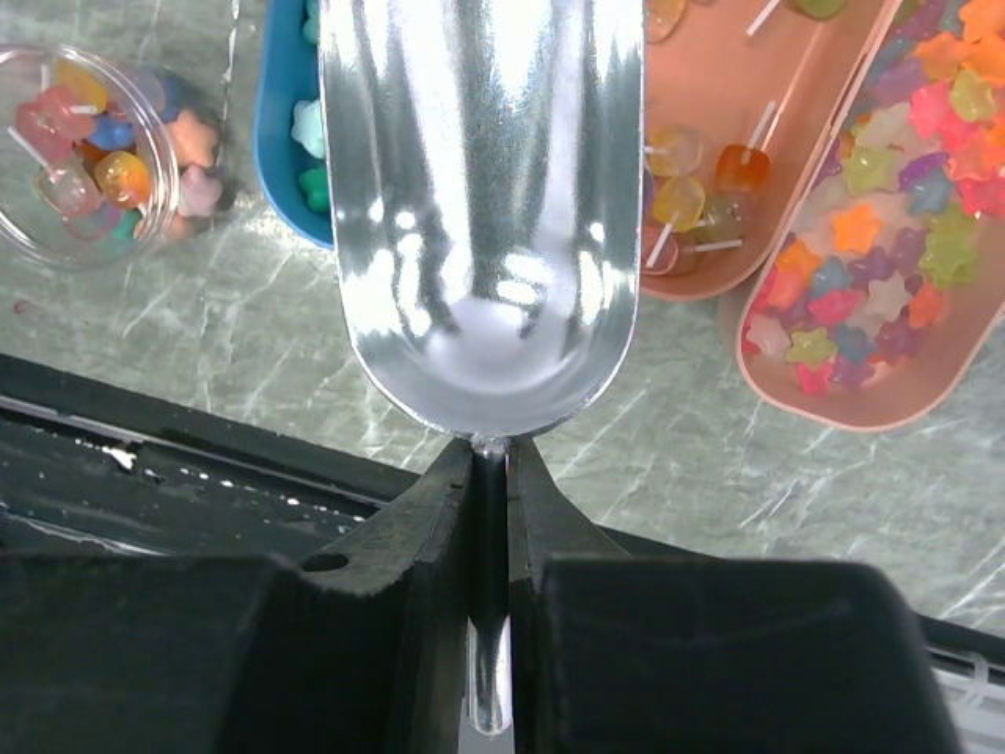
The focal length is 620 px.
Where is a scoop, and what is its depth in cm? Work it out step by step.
Pixel: (482, 121)
Edge pixels: (333, 220), (638, 220)
Size in pixels = 638 - 333 = 305 px
True size ≈ 6.0 cm
Depth = focal length · true size / size in pixels = 620 · 6.0 / 305 = 12.2 cm
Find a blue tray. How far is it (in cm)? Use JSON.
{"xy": [288, 79], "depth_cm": 24.7}
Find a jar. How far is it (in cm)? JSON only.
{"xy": [91, 203], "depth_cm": 26.7}
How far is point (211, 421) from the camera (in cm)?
34.1
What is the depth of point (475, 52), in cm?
11.0
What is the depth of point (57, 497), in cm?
35.8
